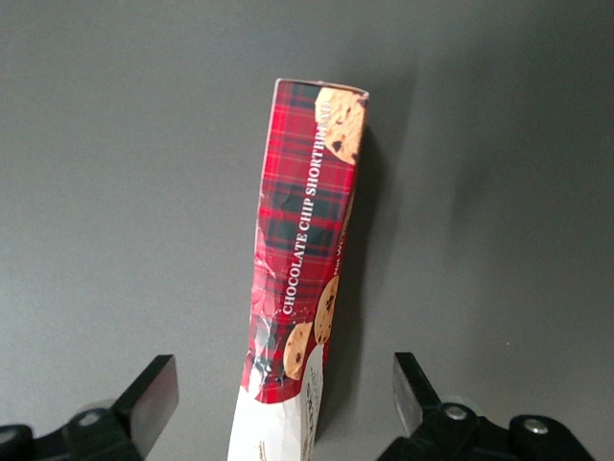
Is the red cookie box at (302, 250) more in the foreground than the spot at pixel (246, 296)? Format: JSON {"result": true}
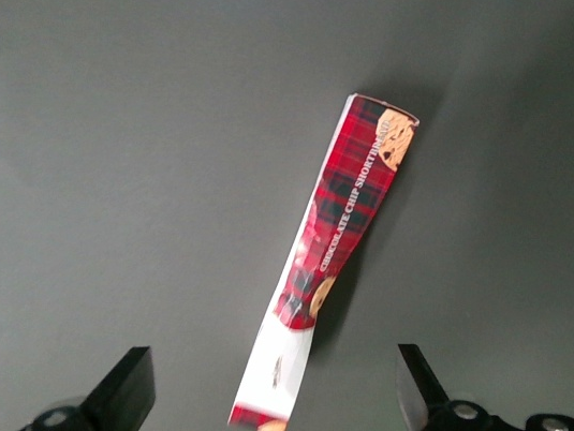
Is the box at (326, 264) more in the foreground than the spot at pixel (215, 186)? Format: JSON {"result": true}
